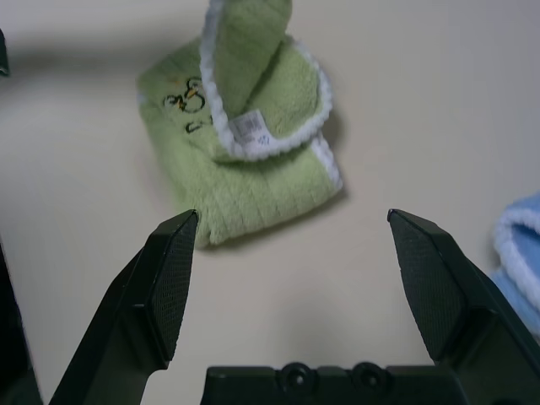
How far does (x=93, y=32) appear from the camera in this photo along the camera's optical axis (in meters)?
0.339

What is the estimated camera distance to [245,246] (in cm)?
23.8

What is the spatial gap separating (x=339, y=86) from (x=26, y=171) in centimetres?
28.0

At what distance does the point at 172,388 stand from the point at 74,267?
12.0 cm

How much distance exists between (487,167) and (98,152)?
304 mm

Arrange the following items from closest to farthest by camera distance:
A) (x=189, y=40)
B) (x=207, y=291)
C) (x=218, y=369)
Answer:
(x=218, y=369) → (x=207, y=291) → (x=189, y=40)

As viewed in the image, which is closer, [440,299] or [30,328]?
[440,299]

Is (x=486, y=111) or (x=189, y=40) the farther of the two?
(x=189, y=40)

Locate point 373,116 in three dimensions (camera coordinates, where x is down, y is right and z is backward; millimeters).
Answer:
(-65, 82, -252)

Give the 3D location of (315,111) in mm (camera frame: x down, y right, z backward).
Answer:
(-64, 35, -234)

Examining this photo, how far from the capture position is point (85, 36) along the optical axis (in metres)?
0.339

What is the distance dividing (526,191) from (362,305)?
12.7 centimetres

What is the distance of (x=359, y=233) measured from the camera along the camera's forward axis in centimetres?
22.5

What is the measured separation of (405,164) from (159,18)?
277 mm

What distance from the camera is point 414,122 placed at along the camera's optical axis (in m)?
0.242

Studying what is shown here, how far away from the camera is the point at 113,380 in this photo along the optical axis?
74 millimetres

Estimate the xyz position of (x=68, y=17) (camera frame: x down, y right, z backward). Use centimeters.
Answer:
(-19.7, -21.0, -35.1)

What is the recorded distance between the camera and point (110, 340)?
0.075 metres

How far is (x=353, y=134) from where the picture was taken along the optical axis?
0.251 m

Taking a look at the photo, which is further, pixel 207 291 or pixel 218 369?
pixel 207 291

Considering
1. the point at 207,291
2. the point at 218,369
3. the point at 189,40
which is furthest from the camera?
the point at 189,40

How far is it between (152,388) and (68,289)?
0.326 feet

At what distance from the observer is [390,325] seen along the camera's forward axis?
202 millimetres
